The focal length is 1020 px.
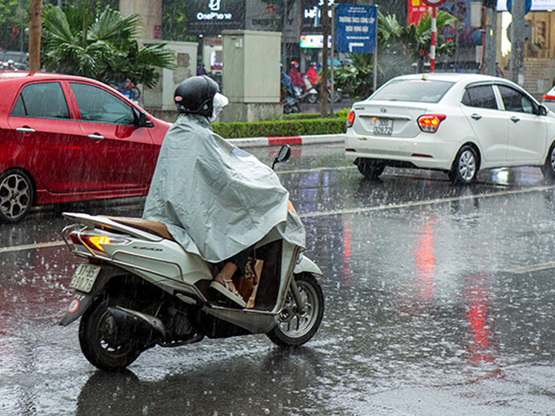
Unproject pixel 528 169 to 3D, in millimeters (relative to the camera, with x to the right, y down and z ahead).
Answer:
(4350, -668, 17806)

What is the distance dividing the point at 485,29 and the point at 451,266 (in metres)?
27.4

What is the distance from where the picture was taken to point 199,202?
16.9ft

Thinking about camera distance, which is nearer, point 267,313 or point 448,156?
point 267,313

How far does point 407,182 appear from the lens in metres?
14.9

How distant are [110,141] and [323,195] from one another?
10.9 ft

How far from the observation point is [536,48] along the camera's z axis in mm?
48357

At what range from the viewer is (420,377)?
208 inches

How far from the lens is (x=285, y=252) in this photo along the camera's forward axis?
5403 millimetres

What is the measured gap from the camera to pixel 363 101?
14.8 metres

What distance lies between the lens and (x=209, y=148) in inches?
204

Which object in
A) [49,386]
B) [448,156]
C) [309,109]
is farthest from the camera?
[309,109]

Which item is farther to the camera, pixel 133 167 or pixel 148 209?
pixel 133 167

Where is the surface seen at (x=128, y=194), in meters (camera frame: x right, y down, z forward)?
(-1.62, -0.14, 11.00)

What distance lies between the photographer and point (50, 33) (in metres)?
18.4

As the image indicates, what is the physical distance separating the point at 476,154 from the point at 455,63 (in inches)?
1562

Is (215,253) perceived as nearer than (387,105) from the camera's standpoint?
Yes

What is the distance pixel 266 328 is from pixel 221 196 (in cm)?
80

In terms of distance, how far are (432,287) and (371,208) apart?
14.2 feet

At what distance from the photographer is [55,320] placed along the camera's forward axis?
6.26 metres

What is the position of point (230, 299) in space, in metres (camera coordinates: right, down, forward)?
(-0.25, 0.48, 5.36)

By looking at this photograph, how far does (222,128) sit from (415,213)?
967cm

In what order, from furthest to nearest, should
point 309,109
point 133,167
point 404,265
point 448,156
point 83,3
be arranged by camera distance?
point 309,109
point 83,3
point 448,156
point 133,167
point 404,265
